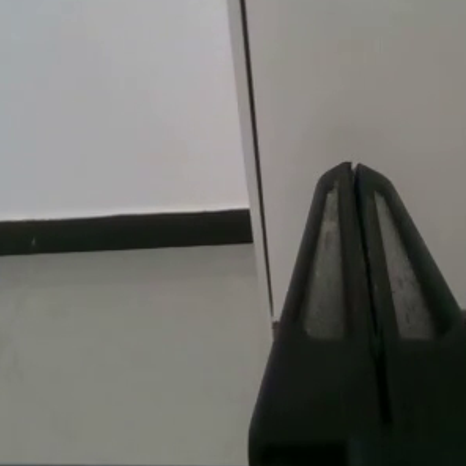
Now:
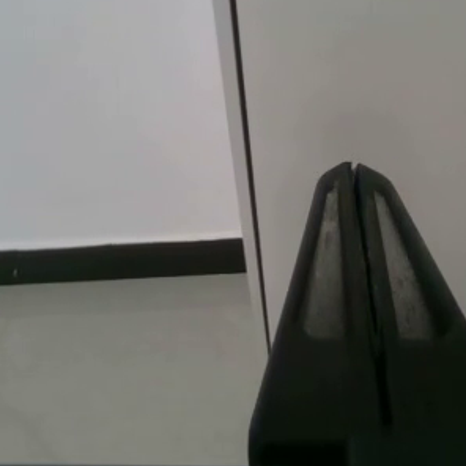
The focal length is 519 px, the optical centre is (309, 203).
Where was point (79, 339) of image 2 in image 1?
[94, 302]
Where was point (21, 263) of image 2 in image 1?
[39, 233]
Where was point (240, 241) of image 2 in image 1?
[247, 213]
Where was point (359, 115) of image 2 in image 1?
[348, 67]
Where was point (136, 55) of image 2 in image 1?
[149, 33]
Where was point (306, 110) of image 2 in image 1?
[302, 62]
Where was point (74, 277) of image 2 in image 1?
[88, 247]
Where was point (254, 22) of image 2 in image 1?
out of view
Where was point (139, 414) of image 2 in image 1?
[150, 367]
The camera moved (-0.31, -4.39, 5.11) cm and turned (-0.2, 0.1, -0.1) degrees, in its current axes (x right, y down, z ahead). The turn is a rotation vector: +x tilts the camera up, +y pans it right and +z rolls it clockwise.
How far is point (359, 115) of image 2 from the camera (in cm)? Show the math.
In image 1: (348, 67)
Lens distortion: small
Without the rotation = (348, 67) rotated by (0.2, -0.1, 0.1) degrees = (347, 65)
Disparity in y = 65 − 115 = -50 px
Pixels from centre = 65 − 203 = -138 px
Depth = (focal length × move down − pixels from centre × move ahead) / disparity = (519 × (-4.39) − (-138) × 5.11) / (-50) = (-2278.41 − (-705.18)) / (-50) = -1573.23 / (-50) = 31.5 cm
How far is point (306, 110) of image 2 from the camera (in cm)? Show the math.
In image 1: (302, 62)
Lens distortion: small
Without the rotation = (302, 62) rotated by (0.2, -0.1, 0.1) degrees = (301, 60)
Disparity in y = 60 − 110 = -50 px
Pixels from centre = 60 − 203 = -143 px
Depth = (focal length × move down − pixels from centre × move ahead) / disparity = (519 × (-4.39) − (-143) × 5.11) / (-50) = (-2278.41 − (-730.73)) / (-50) = -1547.68 / (-50) = 31.0 cm
